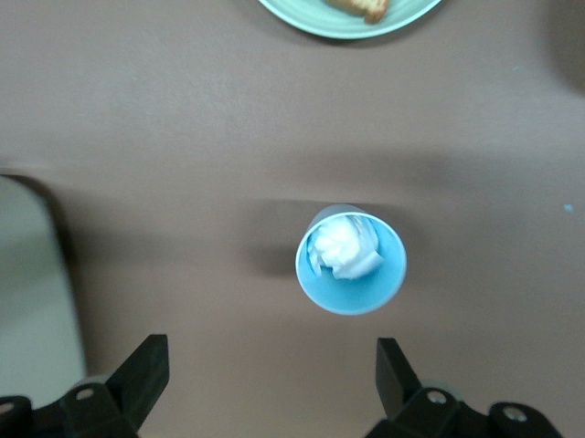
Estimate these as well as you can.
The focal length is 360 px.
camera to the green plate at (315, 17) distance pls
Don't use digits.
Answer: Twenty-seven centimetres
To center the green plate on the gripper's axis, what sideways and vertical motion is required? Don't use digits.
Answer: Right: three centimetres, then up: twenty-one centimetres
